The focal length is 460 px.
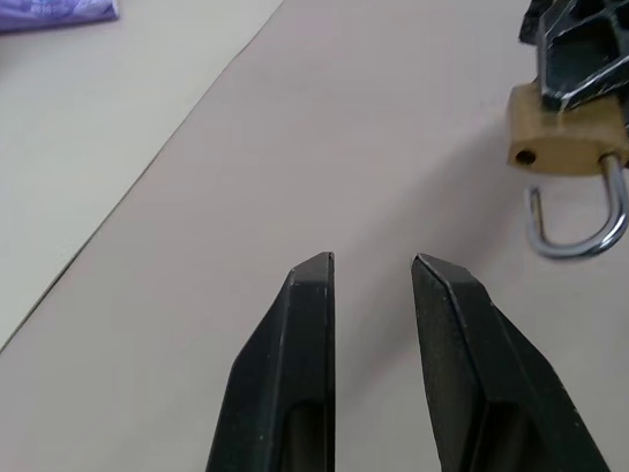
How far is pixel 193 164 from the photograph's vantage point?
12.32 inches

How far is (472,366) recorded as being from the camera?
0.204 feet

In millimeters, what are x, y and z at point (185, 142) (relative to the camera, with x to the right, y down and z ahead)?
(-92, -67, 330)

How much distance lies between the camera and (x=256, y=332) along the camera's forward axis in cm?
7.2

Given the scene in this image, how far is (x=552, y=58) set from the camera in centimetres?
9.2

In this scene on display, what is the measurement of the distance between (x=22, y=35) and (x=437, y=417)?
527 millimetres

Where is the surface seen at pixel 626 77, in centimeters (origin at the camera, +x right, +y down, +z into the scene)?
(6.4, -3.3, 9.0)

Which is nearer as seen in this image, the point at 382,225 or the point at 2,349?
the point at 2,349

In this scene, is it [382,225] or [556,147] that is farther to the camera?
[382,225]

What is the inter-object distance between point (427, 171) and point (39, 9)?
391mm

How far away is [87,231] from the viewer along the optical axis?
271 millimetres

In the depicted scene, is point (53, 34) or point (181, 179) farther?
point (53, 34)

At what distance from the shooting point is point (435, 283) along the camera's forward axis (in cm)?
8.1

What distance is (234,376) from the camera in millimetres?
65

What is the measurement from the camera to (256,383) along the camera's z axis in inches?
2.49

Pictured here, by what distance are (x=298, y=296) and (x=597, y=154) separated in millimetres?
66

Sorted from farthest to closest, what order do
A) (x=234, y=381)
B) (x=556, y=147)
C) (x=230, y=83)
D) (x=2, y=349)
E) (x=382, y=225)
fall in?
(x=230, y=83), (x=382, y=225), (x=2, y=349), (x=556, y=147), (x=234, y=381)

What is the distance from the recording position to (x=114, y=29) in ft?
1.480

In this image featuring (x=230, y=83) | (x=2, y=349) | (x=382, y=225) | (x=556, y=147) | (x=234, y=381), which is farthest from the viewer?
(x=230, y=83)

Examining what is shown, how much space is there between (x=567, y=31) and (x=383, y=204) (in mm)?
194

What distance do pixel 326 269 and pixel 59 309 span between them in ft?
0.665

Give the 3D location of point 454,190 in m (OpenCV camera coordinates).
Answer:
(0.091, -0.029, 0.292)

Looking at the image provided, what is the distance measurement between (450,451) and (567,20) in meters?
0.091
